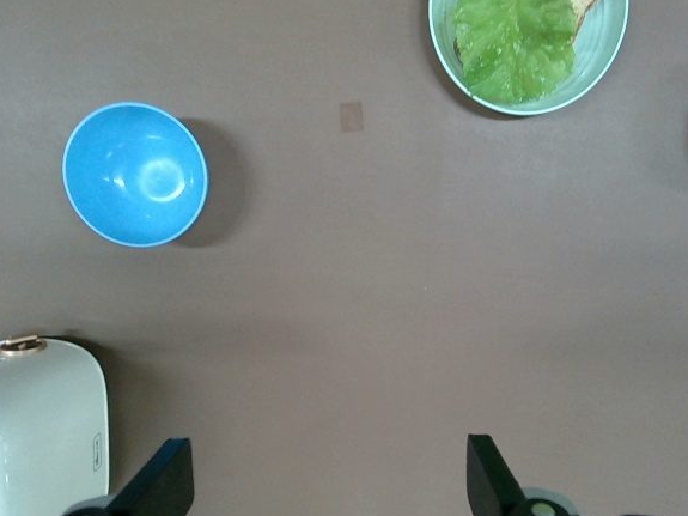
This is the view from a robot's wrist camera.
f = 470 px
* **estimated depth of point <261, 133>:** 49 cm
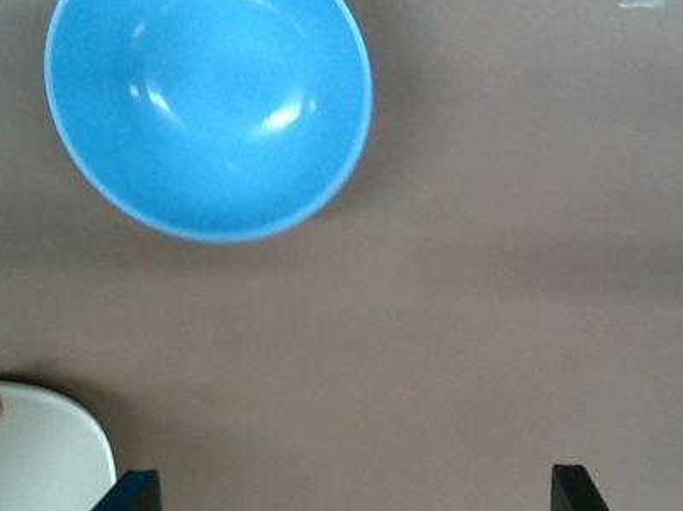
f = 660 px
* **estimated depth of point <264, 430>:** 41 cm
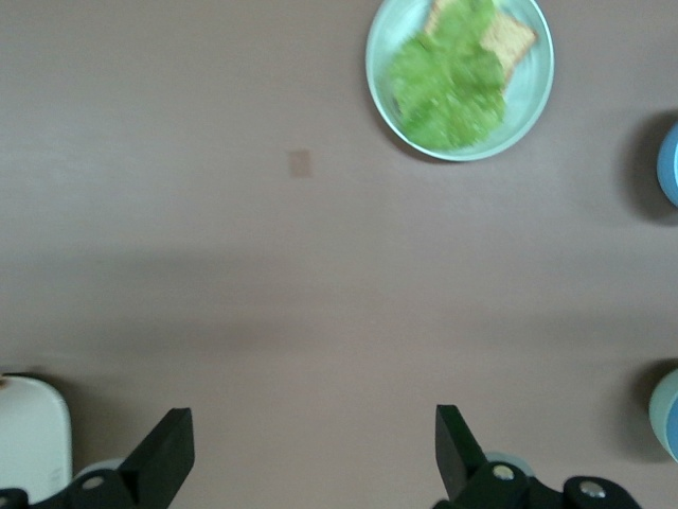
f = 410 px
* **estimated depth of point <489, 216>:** 47 cm
